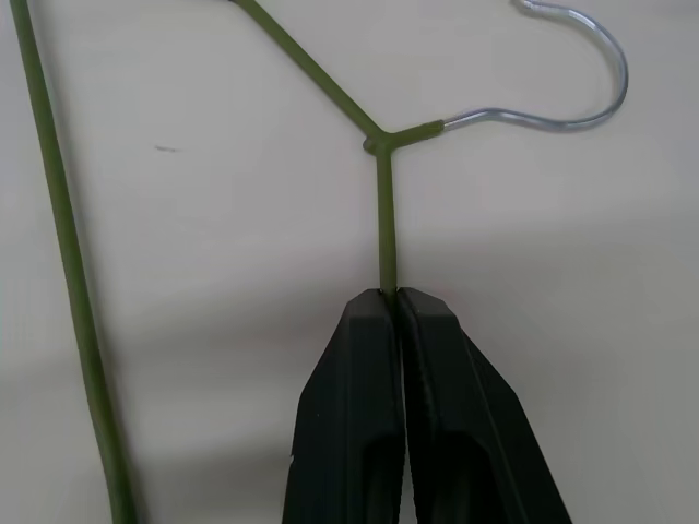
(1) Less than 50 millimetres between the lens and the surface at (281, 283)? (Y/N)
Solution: N
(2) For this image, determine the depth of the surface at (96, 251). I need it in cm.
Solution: 9.9 centimetres or so.
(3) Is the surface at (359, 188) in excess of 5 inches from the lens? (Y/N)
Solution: N
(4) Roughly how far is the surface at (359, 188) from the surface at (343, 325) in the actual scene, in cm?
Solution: Estimated: 4.4 centimetres.
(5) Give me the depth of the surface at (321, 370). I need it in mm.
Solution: Its depth is about 69 millimetres.
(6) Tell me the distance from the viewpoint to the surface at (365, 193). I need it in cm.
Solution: Depth: 10.7 centimetres.
